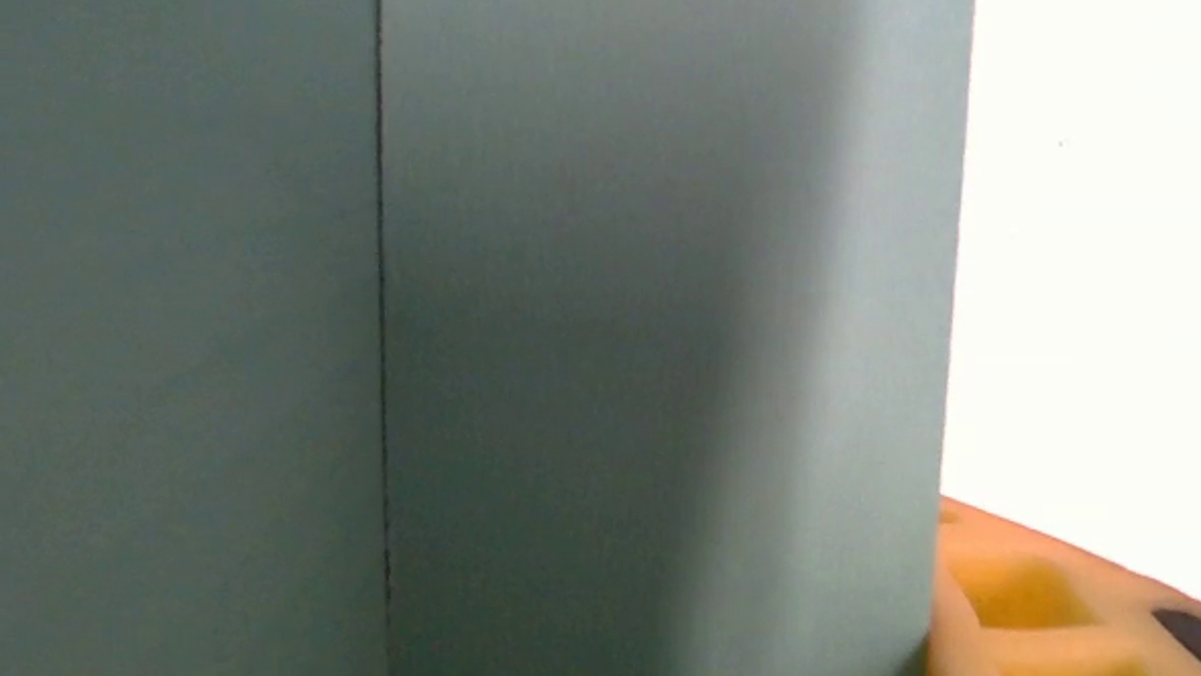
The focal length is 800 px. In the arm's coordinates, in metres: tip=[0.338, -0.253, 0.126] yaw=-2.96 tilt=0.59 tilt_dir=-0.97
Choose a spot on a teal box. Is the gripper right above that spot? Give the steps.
Teal box: at (613, 231)
Spot straight below the gripper: (661, 524)
Offset right in the picture ≈ 0.007 m, after correcting for the viewing angle (in raw pixels, the point is left of the landing spot)
Offset up in the picture ≈ 0.031 m
Picture right, in the arm's axes = (cos(yaw), sin(yaw)) = (cos(-2.96), sin(-2.96)) = (-0.984, -0.181)
Picture up, in the arm's axes = (-sin(yaw), cos(yaw)) = (0.181, -0.984)
Move = offset right * picture right + offset up * picture up = 0.007 * (-0.984, -0.181) + 0.031 * (0.181, -0.984) = (-0.001, -0.032) m
New position = tip + move = (0.338, -0.253) + (-0.001, -0.032) = (0.337, -0.285) m
Distance to move = sqrt((-0.001)^2 + (-0.032)^2) = 0.032 m
Lined up (within 0.02 m)? 0.032 >= 0.02, so no
